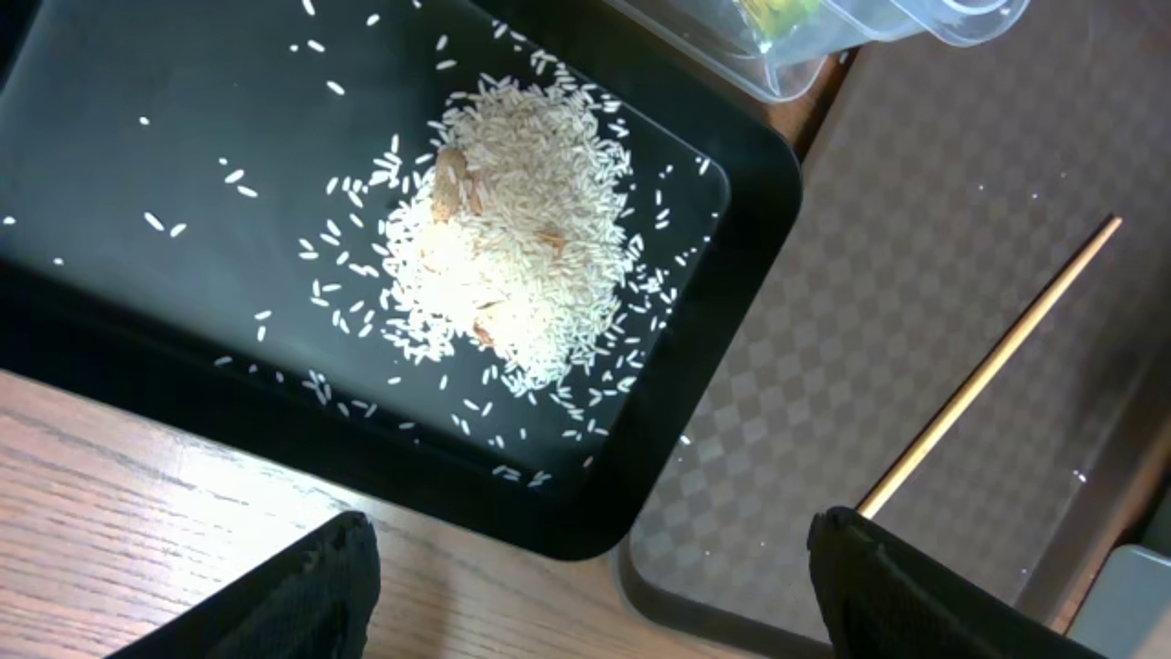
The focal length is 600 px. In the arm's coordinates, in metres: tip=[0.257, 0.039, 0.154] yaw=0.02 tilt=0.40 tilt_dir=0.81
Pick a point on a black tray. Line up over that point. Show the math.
Black tray: at (123, 319)
Where the gripper would land: (477, 344)
Offset right in the image ≈ -0.127 m
Offset up in the image ≈ 0.016 m
Image right, in the arm's axes = (cos(yaw), sin(yaw)) = (cos(0.02), sin(0.02)) = (1.000, 0.020)
Image up, in the arm's axes = (-sin(yaw), cos(yaw)) = (-0.020, 1.000)
Move = offset right × image right + offset up × image up = -0.127 × (1.000, 0.020) + 0.016 × (-0.020, 1.000) = (-0.127, 0.013) m
Goal = tip + move = (0.257, 0.039) + (-0.127, 0.013) = (0.130, 0.052) m
Length of the move = √((-0.127)² + 0.013²) = 0.128 m
Already lined up (within 0.02 m)? 0.128 ≥ 0.02, so no
